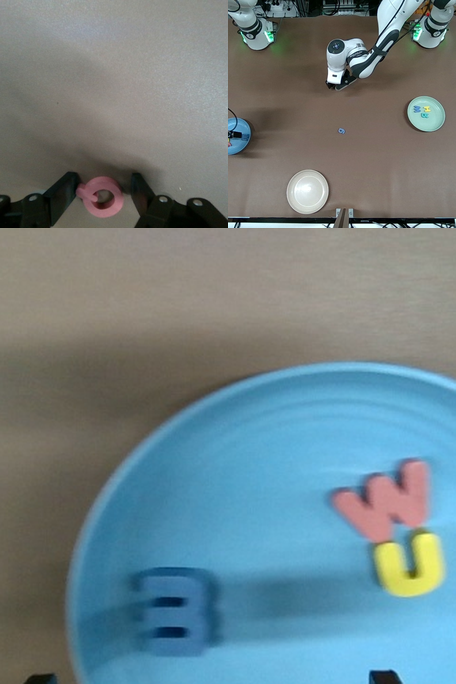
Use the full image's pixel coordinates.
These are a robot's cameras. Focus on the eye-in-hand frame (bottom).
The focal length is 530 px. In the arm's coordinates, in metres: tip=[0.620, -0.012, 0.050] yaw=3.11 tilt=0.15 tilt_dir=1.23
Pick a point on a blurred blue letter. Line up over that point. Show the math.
Blurred blue letter: pixel (175, 612)
Spot straight below the gripper: (227, 604)
Offset right in the picture ≈ -0.020 m
Offset up in the picture ≈ -0.001 m
Picture right, in the arm's axes = (cos(yaw), sin(yaw)) = (cos(3.11), sin(3.11)) = (-1.000, 0.032)
Picture up, in the arm's axes = (-sin(yaw), cos(yaw)) = (-0.032, -1.000)
Move = offset right × picture right + offset up × picture up = -0.020 × (-1.000, 0.032) + (-0.001) × (-0.032, -1.000) = (0.020, 0.000) m
New position = tip + move = (0.620, -0.012) + (0.020, 0.000) = (0.640, -0.012) m
Length of the move = √(0.020² + 0.000²) = 0.02000 m
Lined up before the move (within 0.02 m)? 0.02000 ≥ 0.02, so no
